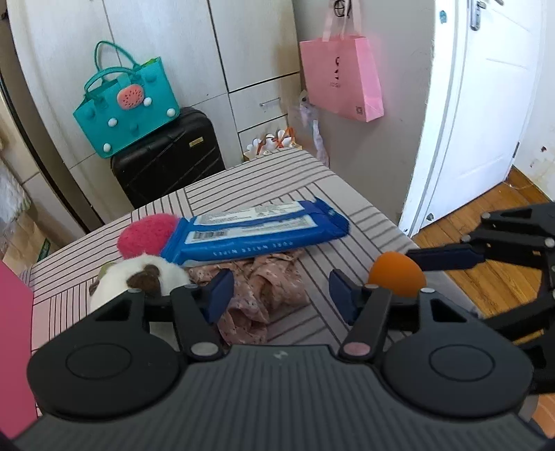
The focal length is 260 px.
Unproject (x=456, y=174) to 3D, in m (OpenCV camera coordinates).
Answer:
(0.672, -0.150, 0.809)

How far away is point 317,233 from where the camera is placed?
0.564ft

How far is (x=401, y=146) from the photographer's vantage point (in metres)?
0.705

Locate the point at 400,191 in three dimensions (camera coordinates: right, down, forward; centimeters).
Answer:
(40.3, -7.5, 80.1)

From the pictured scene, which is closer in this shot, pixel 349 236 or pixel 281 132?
pixel 349 236

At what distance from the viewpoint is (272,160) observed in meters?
0.308

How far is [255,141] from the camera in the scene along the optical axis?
3.705 ft

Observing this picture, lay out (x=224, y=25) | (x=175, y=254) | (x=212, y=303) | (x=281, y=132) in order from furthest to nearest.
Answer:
1. (x=281, y=132)
2. (x=224, y=25)
3. (x=175, y=254)
4. (x=212, y=303)

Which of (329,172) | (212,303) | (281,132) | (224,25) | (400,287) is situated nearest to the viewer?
(212,303)

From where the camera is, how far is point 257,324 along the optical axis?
0.155 metres

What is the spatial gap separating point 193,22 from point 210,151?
481mm

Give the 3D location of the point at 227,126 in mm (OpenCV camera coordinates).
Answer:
(-216, -362, 1017)

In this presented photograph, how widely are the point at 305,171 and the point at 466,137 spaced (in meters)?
0.765

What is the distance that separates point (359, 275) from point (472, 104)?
2.589 feet

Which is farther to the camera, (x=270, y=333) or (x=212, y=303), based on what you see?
(x=270, y=333)

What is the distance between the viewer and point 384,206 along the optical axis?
912mm

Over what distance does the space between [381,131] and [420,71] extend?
0.866 feet

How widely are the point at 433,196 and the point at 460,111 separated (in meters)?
0.341

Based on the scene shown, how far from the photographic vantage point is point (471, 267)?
0.130 m

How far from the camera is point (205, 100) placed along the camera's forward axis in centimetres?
89.6

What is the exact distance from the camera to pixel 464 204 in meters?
1.012

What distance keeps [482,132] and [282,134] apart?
85.5 cm
